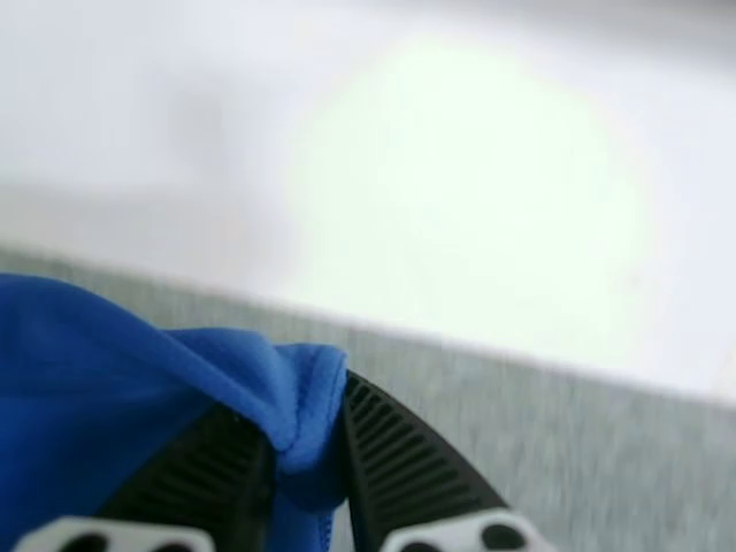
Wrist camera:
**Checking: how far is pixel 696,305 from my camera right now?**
That's 33.5 centimetres.

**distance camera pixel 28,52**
About 32.0 centimetres.

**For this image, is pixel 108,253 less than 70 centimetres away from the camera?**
Yes.

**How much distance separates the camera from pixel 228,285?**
It's about 38.5 centimetres away.

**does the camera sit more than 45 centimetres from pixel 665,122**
No.

